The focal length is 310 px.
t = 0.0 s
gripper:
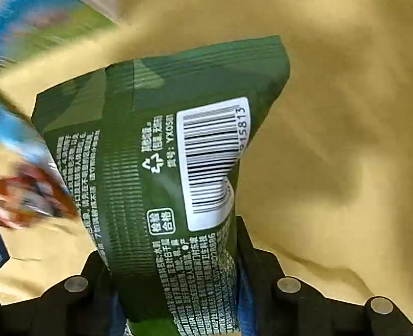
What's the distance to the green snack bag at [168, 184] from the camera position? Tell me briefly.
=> About 7.3 cm.
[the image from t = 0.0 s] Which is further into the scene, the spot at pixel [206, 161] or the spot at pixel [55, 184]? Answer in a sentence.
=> The spot at pixel [55, 184] is more distant.
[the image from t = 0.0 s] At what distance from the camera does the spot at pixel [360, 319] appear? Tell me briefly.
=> Roughly 7.0 cm from the viewpoint.
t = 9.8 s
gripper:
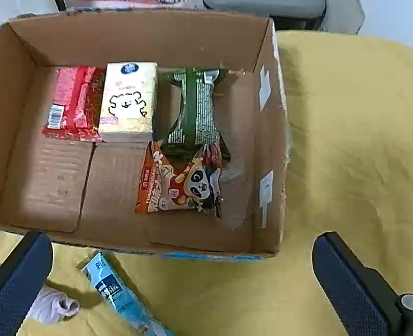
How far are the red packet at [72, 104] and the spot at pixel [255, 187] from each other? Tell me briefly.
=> About 23.6 cm, straight-line.
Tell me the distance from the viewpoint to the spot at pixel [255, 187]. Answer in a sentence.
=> I'd estimate 34.5 cm.
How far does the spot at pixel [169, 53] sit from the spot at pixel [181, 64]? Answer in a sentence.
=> They're about 2.5 cm apart.
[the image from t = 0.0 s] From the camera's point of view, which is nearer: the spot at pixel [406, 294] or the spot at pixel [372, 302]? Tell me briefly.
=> Closer: the spot at pixel [372, 302]
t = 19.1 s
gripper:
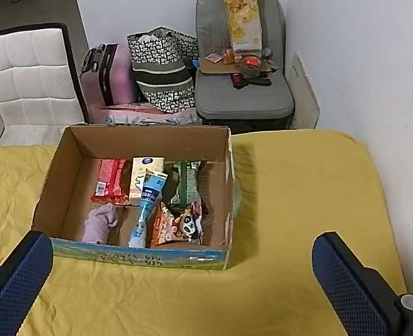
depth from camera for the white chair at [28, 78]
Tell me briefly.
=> Maybe 98.4 cm.
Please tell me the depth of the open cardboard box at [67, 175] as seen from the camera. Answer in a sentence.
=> The camera is 59.2 cm from the open cardboard box at [67, 175].
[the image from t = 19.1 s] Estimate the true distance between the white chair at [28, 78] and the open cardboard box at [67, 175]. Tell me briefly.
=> 63.5 cm
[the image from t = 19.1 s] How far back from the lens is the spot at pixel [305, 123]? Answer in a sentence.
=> The spot at pixel [305, 123] sits about 113.2 cm away.
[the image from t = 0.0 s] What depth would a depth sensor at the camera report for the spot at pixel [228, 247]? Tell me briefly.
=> Somewhere near 8.5 cm.
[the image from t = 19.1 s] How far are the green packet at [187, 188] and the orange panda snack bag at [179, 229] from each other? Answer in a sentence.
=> That's roughly 7.9 cm.
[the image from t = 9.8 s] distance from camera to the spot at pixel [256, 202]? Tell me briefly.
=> About 33.5 cm.
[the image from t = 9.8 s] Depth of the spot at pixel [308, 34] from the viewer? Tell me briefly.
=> Around 43.1 cm.
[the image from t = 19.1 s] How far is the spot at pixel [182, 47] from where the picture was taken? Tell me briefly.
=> Around 135.3 cm.
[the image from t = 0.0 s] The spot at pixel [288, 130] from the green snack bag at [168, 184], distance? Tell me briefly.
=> Straight line: 16.0 cm.
